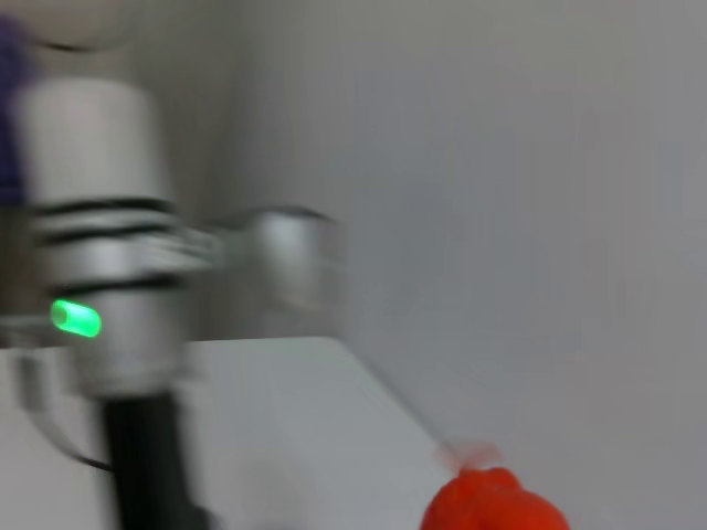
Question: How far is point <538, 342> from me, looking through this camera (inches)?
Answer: About 20.9 inches.

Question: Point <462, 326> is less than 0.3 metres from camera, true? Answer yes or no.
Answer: no

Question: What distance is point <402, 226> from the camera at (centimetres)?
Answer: Estimated at 67.2 centimetres.

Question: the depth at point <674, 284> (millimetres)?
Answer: I'd say 433 millimetres.

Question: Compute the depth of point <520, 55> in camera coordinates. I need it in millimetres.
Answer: I'd say 522 millimetres.

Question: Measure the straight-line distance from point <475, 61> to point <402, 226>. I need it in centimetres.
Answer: I get 17.9 centimetres.

